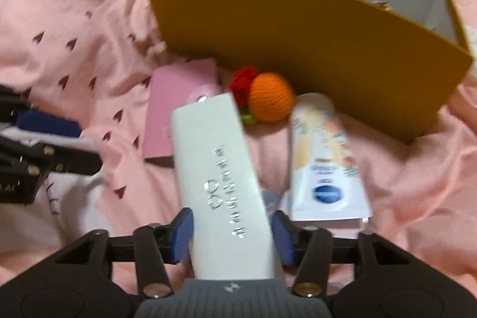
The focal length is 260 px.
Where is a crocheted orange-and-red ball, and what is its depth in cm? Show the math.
Position in the image: (270, 94)
Opposite edges: (271, 72), (271, 122)
Span in pixels = 122 - 72 = 50 px
Actual span ≈ 4.3 cm
Depth = focal length × actual span / span in pixels = 260 × 4.3 / 50 = 22.4 cm
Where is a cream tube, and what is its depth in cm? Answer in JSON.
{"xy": [328, 190], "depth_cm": 16.7}
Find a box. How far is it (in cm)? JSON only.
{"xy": [358, 23], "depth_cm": 15.5}
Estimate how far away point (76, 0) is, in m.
0.21
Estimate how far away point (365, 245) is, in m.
0.07
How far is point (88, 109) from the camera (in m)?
0.24
